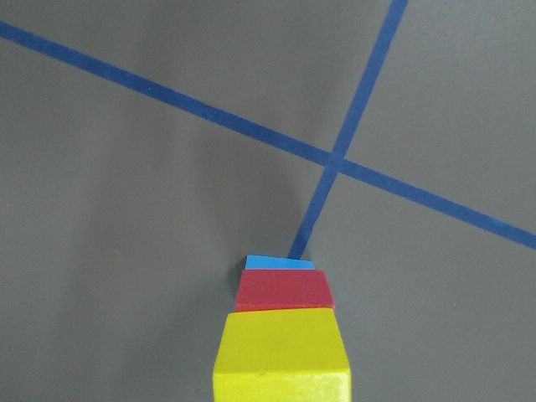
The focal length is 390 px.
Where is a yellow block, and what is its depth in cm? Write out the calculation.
Pixel: (278, 355)
Endpoints: (218, 355), (345, 355)
Size in pixels = 345 - 218 = 127 px
True size ≈ 5.1 cm
Distance from the camera = focal length · true size / size in pixels = 390 · 5.1 / 127 = 15.7 cm
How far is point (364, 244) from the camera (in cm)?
28.2
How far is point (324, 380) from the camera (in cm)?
14.7
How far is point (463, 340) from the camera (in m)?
0.296
